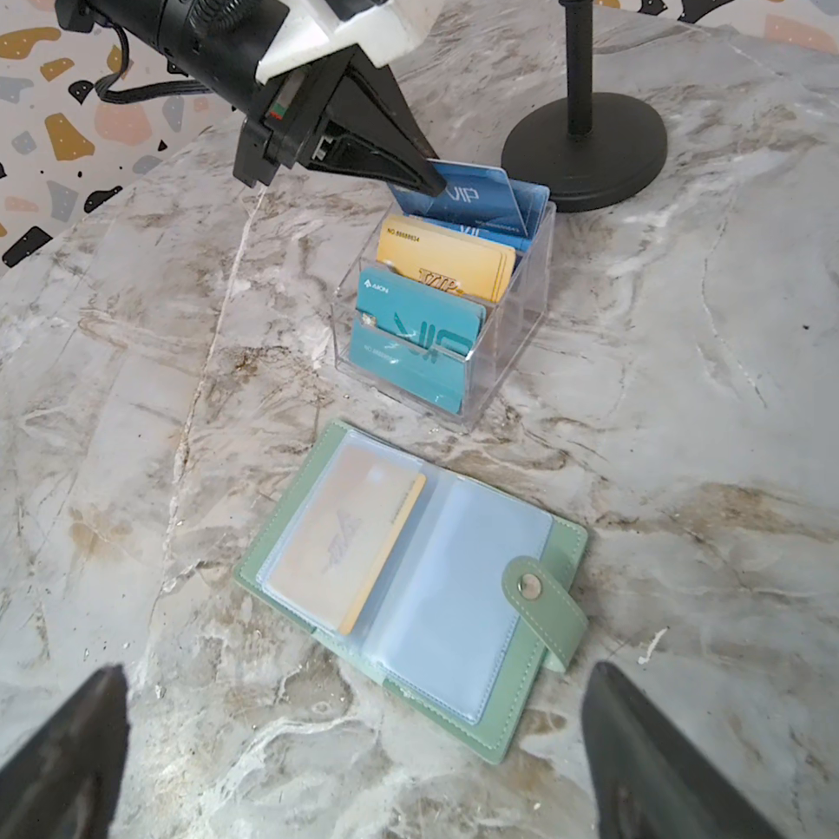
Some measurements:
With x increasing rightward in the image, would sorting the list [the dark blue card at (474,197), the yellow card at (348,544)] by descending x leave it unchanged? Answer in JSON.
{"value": "yes"}
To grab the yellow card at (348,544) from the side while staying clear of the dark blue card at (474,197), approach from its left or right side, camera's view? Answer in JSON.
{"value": "left"}
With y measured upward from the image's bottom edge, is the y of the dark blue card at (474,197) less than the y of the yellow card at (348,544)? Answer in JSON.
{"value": "no"}
